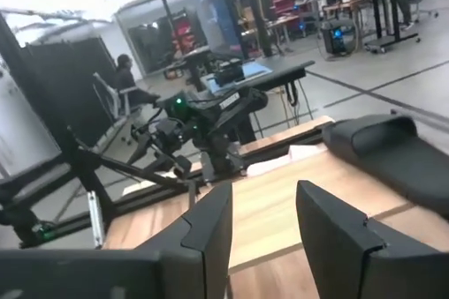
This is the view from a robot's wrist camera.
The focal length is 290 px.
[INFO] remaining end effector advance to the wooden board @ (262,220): 10 inches
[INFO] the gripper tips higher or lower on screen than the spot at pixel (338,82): lower
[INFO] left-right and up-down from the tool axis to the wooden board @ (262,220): 1 inch right, 8 inches down
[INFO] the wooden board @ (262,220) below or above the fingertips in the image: below
